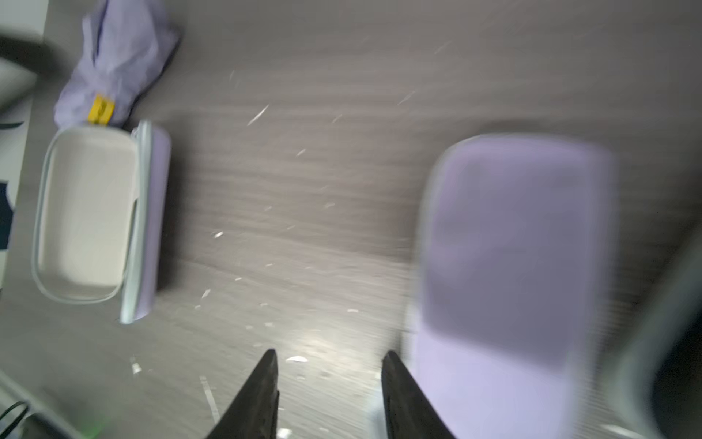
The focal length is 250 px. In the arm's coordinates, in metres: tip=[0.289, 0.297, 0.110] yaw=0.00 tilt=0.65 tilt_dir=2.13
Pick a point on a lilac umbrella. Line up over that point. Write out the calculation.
Lilac umbrella: pixel (113, 64)
Where the gripper would land: (388, 304)
Offset right in the picture ~ -0.263 m
Offset up in the picture ~ 0.206 m
Picture right, in the arm's axes = (cos(yaw), sin(yaw)) = (cos(0.00), sin(0.00)) = (1.000, 0.000)
Picture up, in the arm's axes = (-sin(yaw), cos(yaw)) = (0.000, 1.000)
Move = offset right * picture right + offset up * picture up = -0.263 * (1.000, 0.000) + 0.206 * (0.000, 1.000) = (-0.263, 0.206) m
Goal = tip + move = (0.289, 0.297) + (-0.263, 0.206) = (0.026, 0.503) m
Distance to move = sqrt((-0.263)**2 + 0.206**2) = 0.334 m
Lined up before moving (within 0.02 m)? 0.334 >= 0.02, so no
